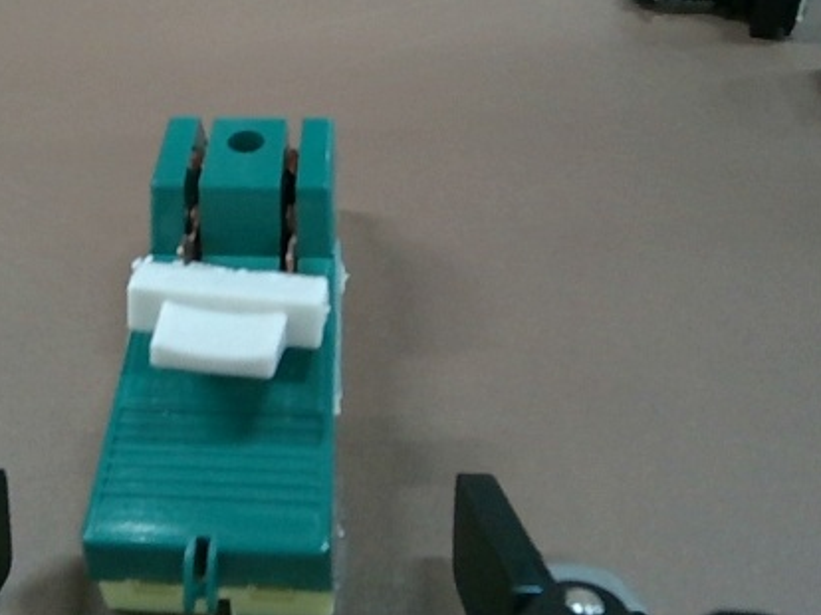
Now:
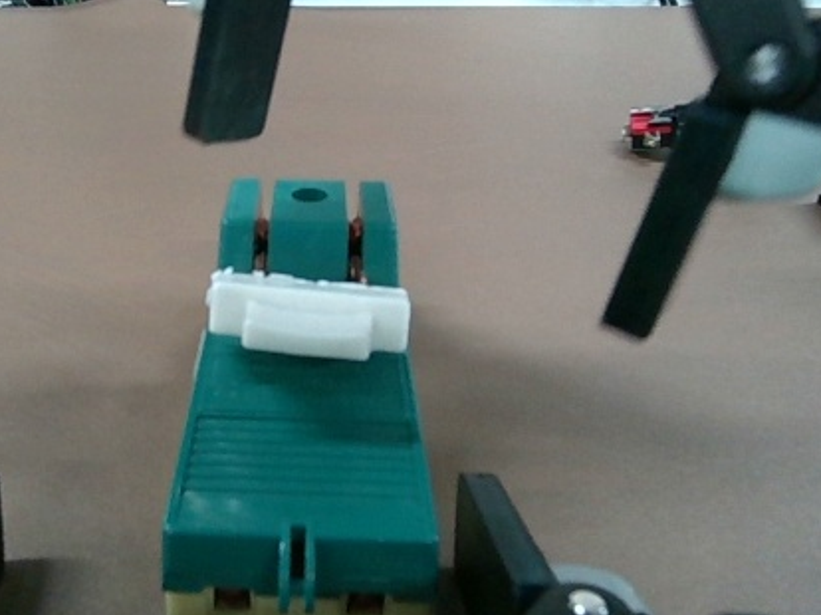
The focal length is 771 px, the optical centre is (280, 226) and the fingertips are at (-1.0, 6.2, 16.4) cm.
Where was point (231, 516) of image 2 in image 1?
[143, 525]
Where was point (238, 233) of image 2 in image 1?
[169, 195]
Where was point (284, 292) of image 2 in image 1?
[200, 290]
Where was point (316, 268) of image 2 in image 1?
[246, 238]
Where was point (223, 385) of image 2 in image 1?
[147, 373]
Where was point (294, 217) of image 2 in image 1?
[227, 177]
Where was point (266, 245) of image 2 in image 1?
[197, 202]
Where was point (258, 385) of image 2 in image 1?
[180, 376]
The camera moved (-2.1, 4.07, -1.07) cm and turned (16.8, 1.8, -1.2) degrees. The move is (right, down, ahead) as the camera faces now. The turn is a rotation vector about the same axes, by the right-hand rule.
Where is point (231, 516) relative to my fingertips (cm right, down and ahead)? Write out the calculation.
In image 1: (143, 525)
Lens distortion: small
Corrected for the turn = (143, 525) rotated by (-16.8, -1.8, 1.2) degrees = (80, 828)
Disparity in y = 828 - 516 = 312 px
Pixels from centre = 828 - 226 = 602 px
Depth = (focal length × move down - pixels from centre × move ahead) / disparity = (771 × 4.07 - 602 × (-1.07)) / 312 = (3137.97 - (-644.14)) / 312 = 3782.11 / 312 = 12.1 cm
Right of the camera = (x - centre x) × depth / focal length = (231 - 280) × 12.1 / 771 = -0.8 cm
Down from the camera = (y - centre y) × depth / focal length = (516 - 226) × 12.1 / 771 = 4.6 cm
Offset = (right, down, depth) - fingertips = (-0.8, 4.6, 12.1) - (-1.0, 6.2, 16.4) = (0.2, -1.6, -4.3) cm
Would the fingertips close on that exact spot? no
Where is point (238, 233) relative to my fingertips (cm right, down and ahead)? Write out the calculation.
In image 1: (169, 195)
Lens distortion: small
Corrected for the turn = (169, 195) rotated by (-16.8, -1.8, 1.2) degrees = (138, 423)
Disparity in y = 423 - 233 = 190 px
Pixels from centre = 423 - 226 = 197 px
Depth = (focal length × move down - pixels from centre × move ahead) / disparity = (771 × 4.07 - 197 × (-1.07)) / 190 = (3137.97 - (-210.79)) / 190 = 3348.76 / 190 = 17.6 cm
Right of the camera = (x - centre x) × depth / focal length = (238 - 280) × 17.6 / 771 = -1.0 cm
Down from the camera = (y - centre y) × depth / focal length = (233 - 226) × 17.6 / 771 = 0.2 cm
Offset = (right, down, depth) - fingertips = (-1.0, 0.2, 17.6) - (-1.0, 6.2, 16.4) = (0.0, -6.0, 1.2) cm
Would the fingertips close on that exact spot? no
